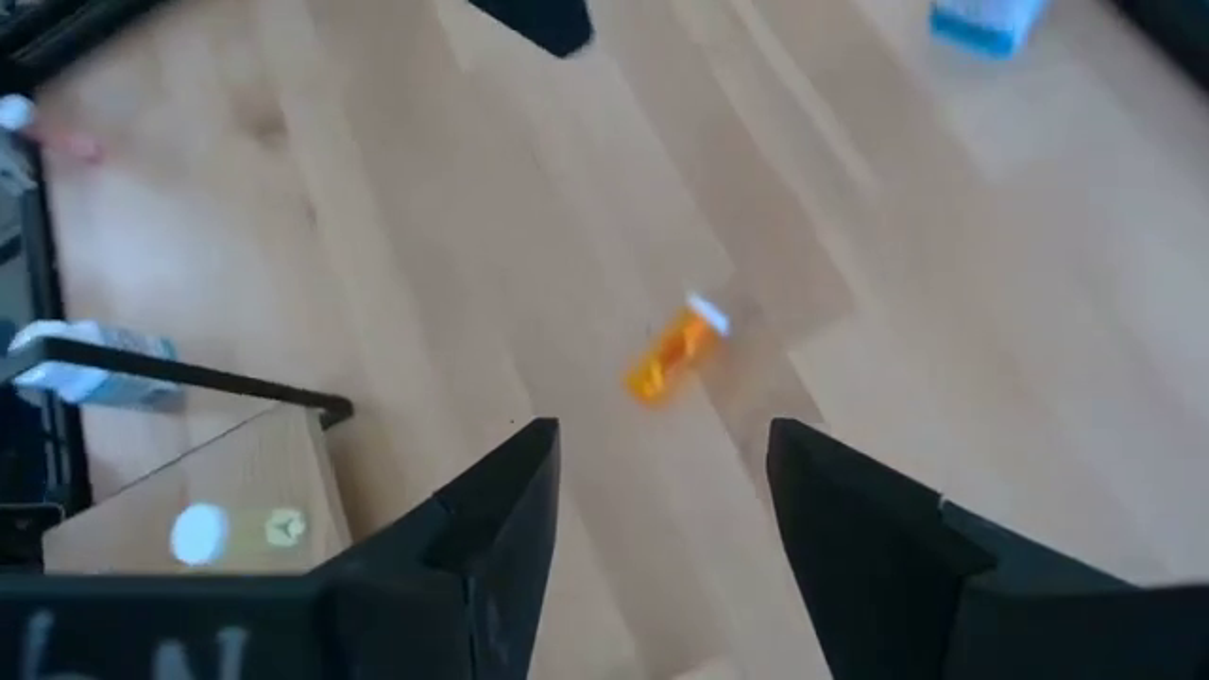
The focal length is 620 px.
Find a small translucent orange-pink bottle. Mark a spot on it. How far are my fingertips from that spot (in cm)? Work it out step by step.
Where the fingertips would meet: at (661, 440), depth ~ 10.9 cm
Small translucent orange-pink bottle: at (699, 329), depth ~ 34.4 cm
Ahead = object depth - fingertip depth = 34.4 - 10.9 = 23.5 cm
Right of the fingertips ~ 4.4 cm
Down from the fingertips ~ -2.2 cm
Total distance = sqrt(ahead**2 + right**2 + down**2) = sqrt(23.5**2 + 4.4**2 + (-2.2)**2) = 24.0 cm
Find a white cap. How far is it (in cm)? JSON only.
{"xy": [203, 522], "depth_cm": 27.9}
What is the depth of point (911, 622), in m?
0.07
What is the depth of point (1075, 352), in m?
0.29
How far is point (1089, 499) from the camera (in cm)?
27.3
